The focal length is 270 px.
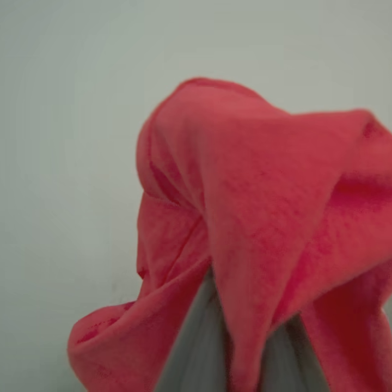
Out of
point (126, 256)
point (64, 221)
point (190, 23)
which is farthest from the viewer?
point (126, 256)

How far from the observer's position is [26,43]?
9.95 inches

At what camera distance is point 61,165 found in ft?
0.958

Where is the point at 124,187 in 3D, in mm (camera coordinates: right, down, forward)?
(-77, -9, 318)

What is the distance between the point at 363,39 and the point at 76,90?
36.5cm

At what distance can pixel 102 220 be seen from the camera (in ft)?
1.061

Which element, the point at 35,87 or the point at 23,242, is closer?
the point at 35,87

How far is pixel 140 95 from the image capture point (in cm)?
29.2

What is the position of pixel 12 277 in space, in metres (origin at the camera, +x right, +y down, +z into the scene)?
(-0.195, 0.089, 0.314)

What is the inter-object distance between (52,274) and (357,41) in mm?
487

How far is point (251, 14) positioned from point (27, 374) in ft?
1.689

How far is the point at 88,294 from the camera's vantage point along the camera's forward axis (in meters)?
0.350

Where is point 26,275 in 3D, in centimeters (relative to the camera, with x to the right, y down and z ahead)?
(-18.3, 8.7, 31.7)

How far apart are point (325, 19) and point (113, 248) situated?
0.385 m

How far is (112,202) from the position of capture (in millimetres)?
320

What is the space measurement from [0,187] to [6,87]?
0.091 metres

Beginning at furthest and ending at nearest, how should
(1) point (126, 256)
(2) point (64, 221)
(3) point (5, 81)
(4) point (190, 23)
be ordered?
(1) point (126, 256) > (2) point (64, 221) > (4) point (190, 23) > (3) point (5, 81)

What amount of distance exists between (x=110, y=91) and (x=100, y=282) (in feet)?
0.728

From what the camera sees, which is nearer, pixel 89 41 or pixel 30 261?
pixel 89 41

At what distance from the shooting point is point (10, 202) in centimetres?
29.0

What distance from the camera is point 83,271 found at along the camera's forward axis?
13.26 inches

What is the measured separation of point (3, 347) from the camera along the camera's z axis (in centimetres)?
33.7

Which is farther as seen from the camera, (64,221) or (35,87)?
(64,221)
